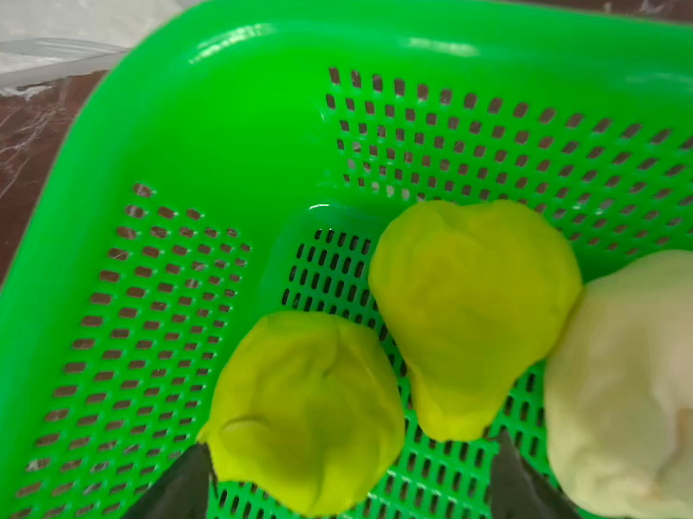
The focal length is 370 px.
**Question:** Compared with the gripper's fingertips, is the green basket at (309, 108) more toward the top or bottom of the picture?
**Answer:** The green basket at (309, 108) is closer to the top edge than the gripper's fingertips.

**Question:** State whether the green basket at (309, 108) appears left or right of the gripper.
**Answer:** Looks like left.

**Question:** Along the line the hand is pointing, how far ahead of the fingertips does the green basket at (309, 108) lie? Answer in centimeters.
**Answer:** About 8.1 cm.

